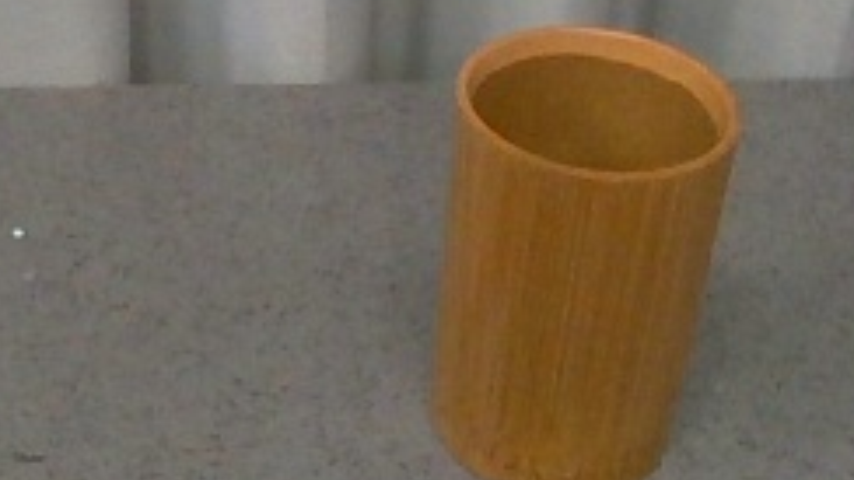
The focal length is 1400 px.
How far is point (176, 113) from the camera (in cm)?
63.1
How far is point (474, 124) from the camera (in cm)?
38.9
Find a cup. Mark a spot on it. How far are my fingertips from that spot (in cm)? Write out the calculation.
Where the fingertips would meet: pixel (345, 373), depth ≈ 10.0 cm
Cup: pixel (551, 183), depth ≈ 37.2 cm
Forward = object depth − fingertip depth = 37.2 − 10.0 = 27.2 cm
Right of the fingertips ≈ 7.6 cm
Down from the fingertips ≈ 1.1 cm
Straight-line distance = √(forward² + right² + down²) = √(27.2² + 7.6² + 1.1²) = 28.3 cm
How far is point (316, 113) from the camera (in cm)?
63.2
